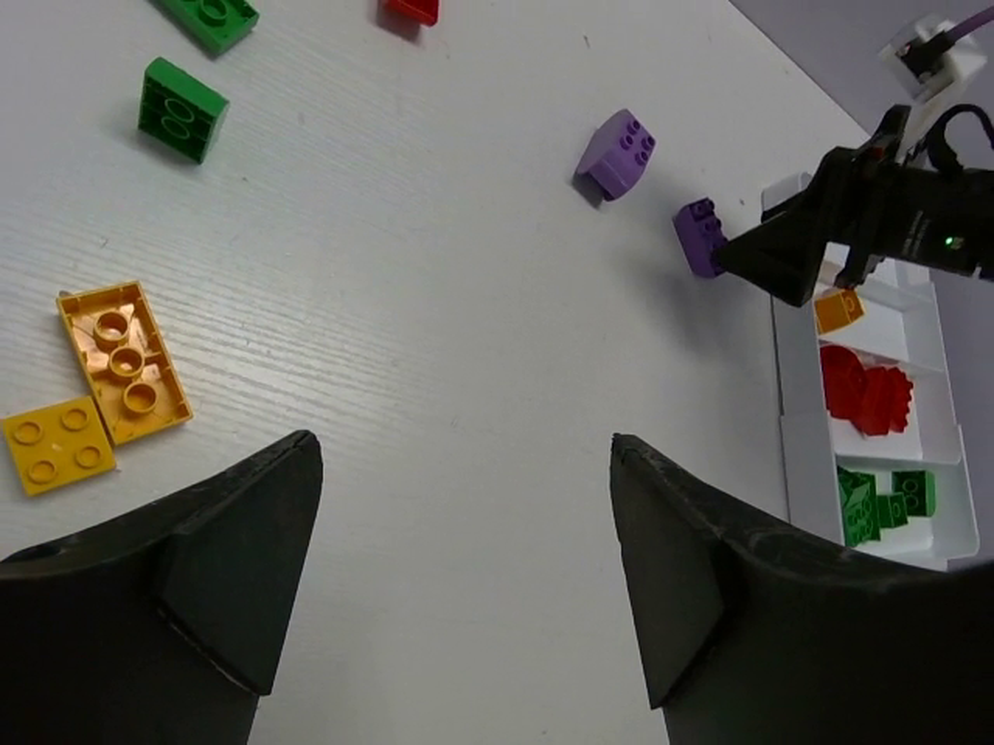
(1) Is less or more of the green lego at (180, 109) found on the photo's right half than on its left half?
Solution: less
(2) Which is nearer the left edge of the frame, the green lego at (180, 109) or the purple lego at (618, 151)?
Solution: the green lego
(3) By the rule that equal-sized things look smaller with distance, which of two equal-sized objects at these positions would seem largest, the green lego at (180, 109) or the purple lego at (618, 151)?
Solution: the green lego
